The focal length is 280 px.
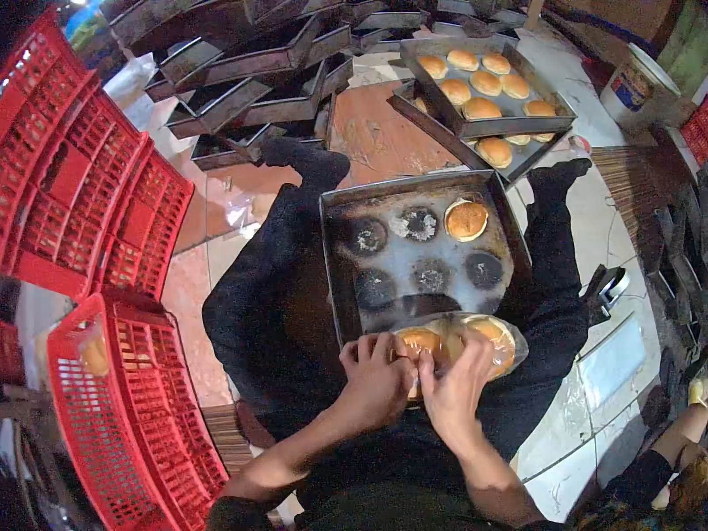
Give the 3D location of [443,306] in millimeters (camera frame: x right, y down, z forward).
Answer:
(180, 83, 531)

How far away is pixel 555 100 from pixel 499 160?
0.34 m

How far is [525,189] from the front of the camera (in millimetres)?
593

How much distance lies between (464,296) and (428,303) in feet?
0.25

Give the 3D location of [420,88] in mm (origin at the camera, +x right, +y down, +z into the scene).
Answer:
(180, -509, 655)

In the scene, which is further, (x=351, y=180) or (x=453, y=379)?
(x=351, y=180)

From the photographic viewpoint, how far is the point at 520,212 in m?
0.57

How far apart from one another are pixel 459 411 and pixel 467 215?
1.311 ft

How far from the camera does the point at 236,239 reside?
0.62 metres

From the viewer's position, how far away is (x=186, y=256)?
622mm

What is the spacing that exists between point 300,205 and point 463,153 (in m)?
0.41

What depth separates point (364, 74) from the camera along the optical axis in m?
0.78

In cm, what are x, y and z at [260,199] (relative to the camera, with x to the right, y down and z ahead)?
(-22.7, -15.9, 63.1)

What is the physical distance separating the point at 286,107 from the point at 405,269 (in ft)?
1.47

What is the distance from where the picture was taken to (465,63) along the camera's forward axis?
649mm

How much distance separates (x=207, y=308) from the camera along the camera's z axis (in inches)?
16.23

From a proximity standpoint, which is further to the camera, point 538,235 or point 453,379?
point 538,235

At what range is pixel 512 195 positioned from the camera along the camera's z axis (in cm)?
59.4

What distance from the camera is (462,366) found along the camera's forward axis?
273 millimetres

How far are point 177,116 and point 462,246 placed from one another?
31.61 inches
